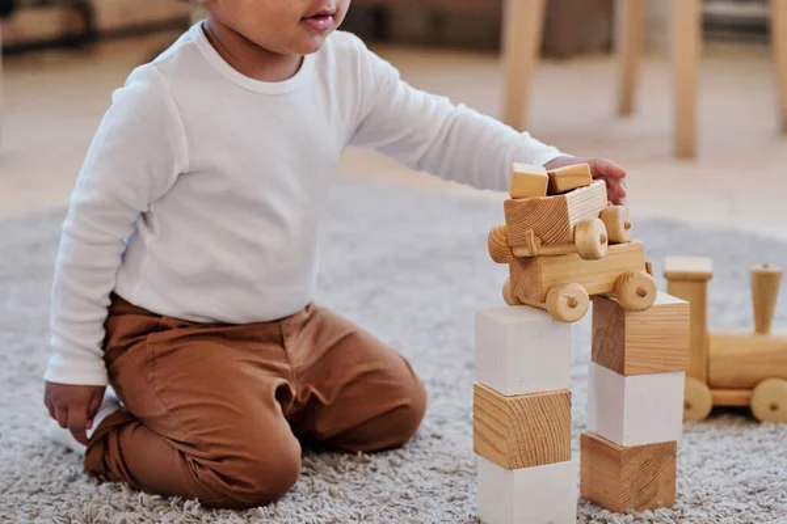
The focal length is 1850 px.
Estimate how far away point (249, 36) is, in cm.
139.8
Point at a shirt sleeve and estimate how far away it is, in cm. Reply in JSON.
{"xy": [110, 218], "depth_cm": 141.5}
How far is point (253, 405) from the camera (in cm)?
142.2
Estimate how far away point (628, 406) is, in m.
1.340
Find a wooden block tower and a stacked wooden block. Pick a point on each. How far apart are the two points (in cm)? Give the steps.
Wooden block tower: at (537, 358), depth ≈ 130.7 cm
Stacked wooden block: at (635, 404), depth ≈ 134.2 cm
Gap in the image plane ≈ 8.2 cm
Depth gap = 134.2 − 130.7 = 3.5 cm
Total distance = √(gap in the image plane² + depth gap²) = √(8.2² + 3.5²) = 8.9 cm
